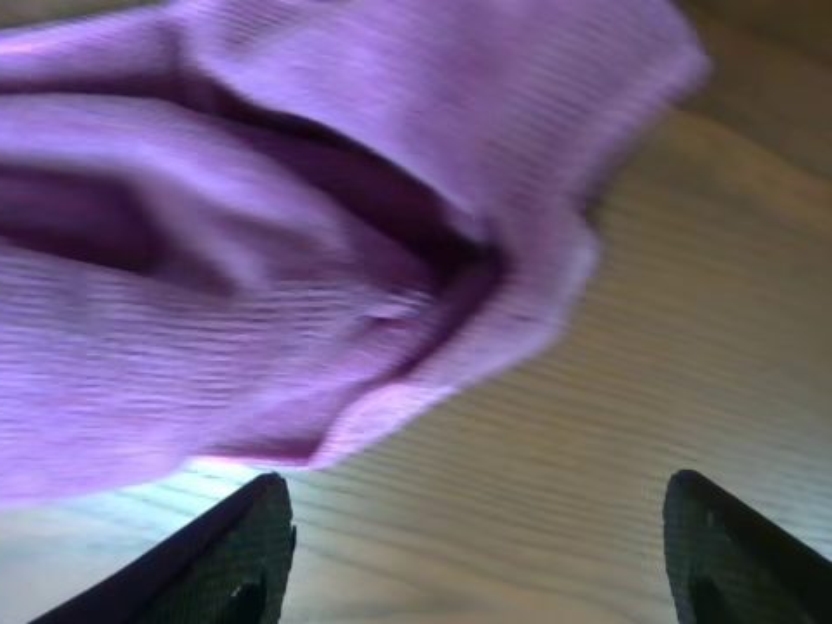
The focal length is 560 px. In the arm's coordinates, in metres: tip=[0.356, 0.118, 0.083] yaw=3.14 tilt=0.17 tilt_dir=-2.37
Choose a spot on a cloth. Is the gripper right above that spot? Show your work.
Cloth: at (257, 240)
Where the gripper would land: (438, 349)
Offset right in the image ≈ -0.046 m
Offset up in the image ≈ 0.036 m
Image right, in the arm's axes = (cos(yaw), sin(yaw)) = (cos(3.14), sin(3.14)) = (-1.000, 0.002)
Image up, in the arm's axes = (-sin(yaw), cos(yaw)) = (-0.002, -1.000)
Move = offset right × image right + offset up × image up = -0.046 × (-1.000, 0.002) + 0.036 × (-0.002, -1.000) = (0.046, -0.036) m
New position = tip + move = (0.356, 0.118) + (0.046, -0.036) = (0.402, 0.082) m
Length of the move = √(0.046² + (-0.036)²) = 0.058 m
Lined up (within 0.02 m)? 0.058 ≥ 0.02, so no
